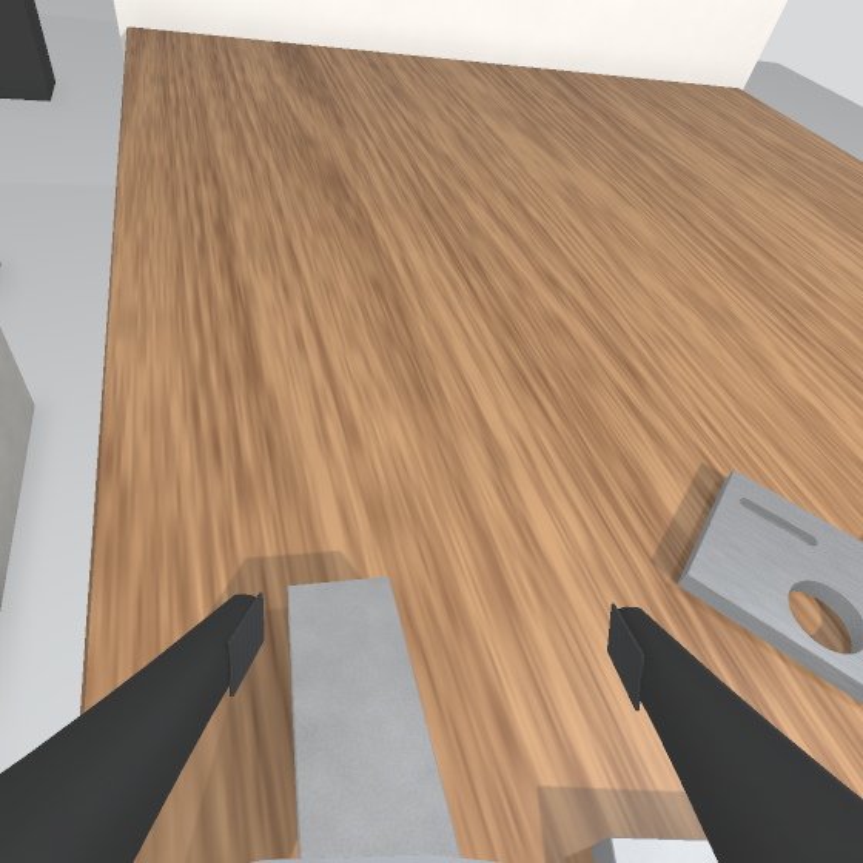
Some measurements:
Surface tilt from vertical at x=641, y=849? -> 90°
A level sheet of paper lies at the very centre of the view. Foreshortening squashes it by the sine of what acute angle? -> 46°
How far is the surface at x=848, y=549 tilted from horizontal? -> 0°
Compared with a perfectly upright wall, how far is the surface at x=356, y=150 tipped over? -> 90°
